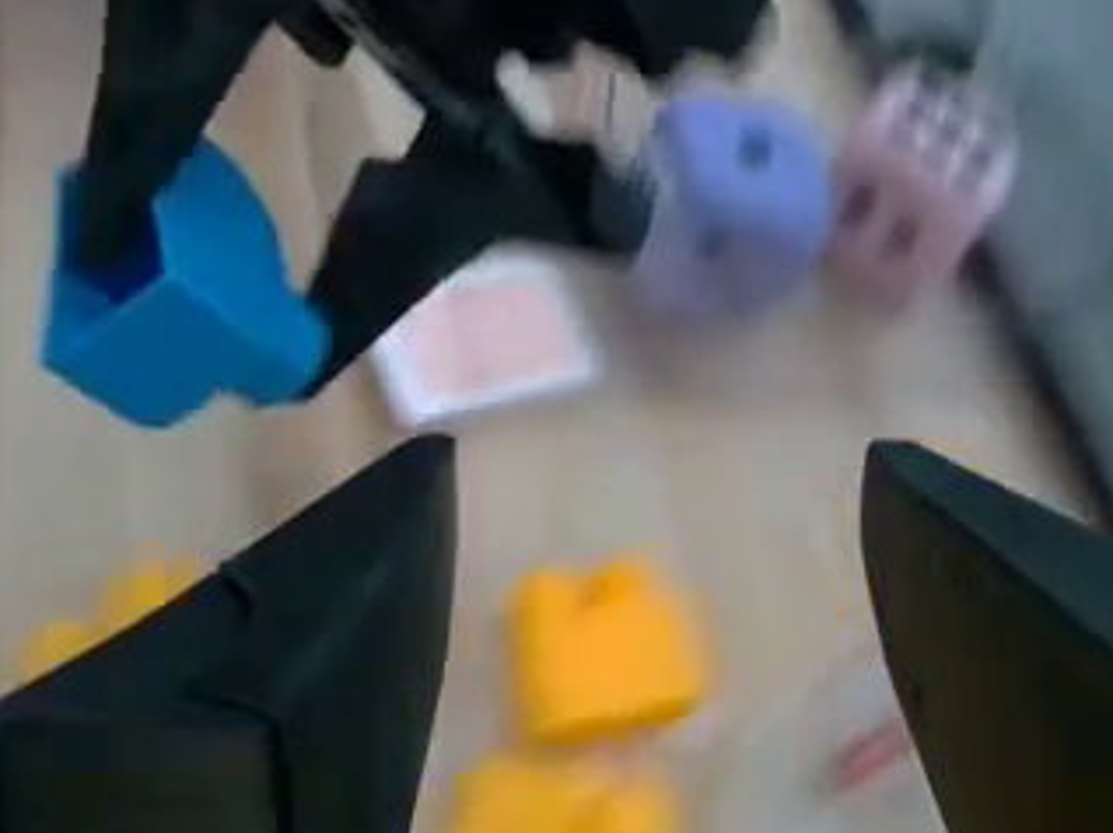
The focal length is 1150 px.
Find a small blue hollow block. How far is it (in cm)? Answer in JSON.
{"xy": [180, 330], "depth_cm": 21.5}
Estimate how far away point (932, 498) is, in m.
0.090
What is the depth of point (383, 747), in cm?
8.0
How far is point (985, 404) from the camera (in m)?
0.583
